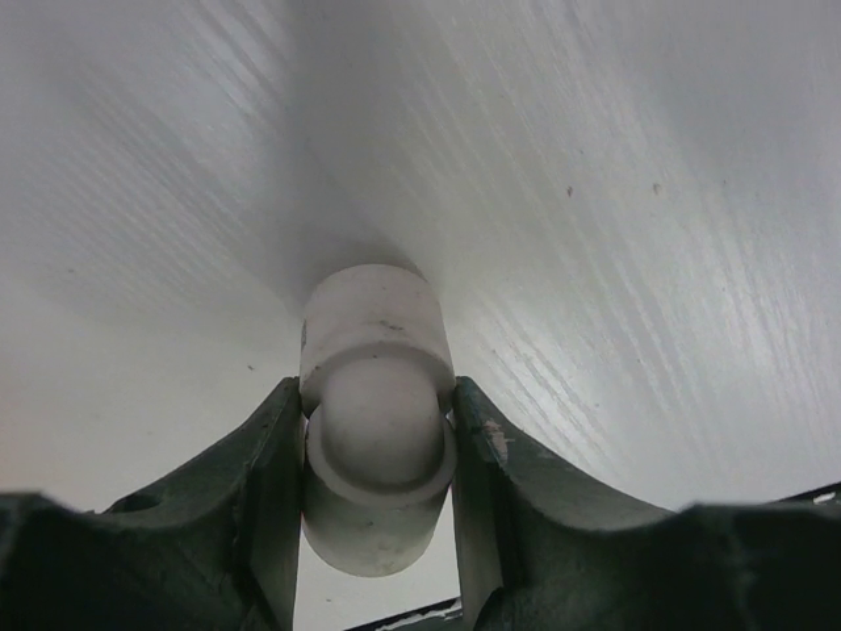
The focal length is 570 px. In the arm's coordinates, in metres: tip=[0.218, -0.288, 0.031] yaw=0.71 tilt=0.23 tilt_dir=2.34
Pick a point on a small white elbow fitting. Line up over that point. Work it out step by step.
Small white elbow fitting: pixel (376, 358)
Spot straight below the gripper: (380, 388)
Gap right in the image ≈ 0.000 m
Gap up in the image ≈ 0.023 m
Image right, in the arm's axes = (cos(yaw), sin(yaw)) = (cos(0.71), sin(0.71)) = (0.758, 0.652)
Image up, in the arm's axes = (-sin(yaw), cos(yaw)) = (-0.652, 0.758)
Move = gap right * image right + gap up * image up = 0.000 * (0.758, 0.652) + 0.023 * (-0.652, 0.758) = (-0.015, 0.017) m
New position = tip + move = (0.218, -0.288) + (-0.015, 0.017) = (0.203, -0.271) m
Length of the move = sqrt((-0.015)^2 + 0.017^2) = 0.023 m
Lined up before moving (within 0.02 m)? 0.023 >= 0.02, so no
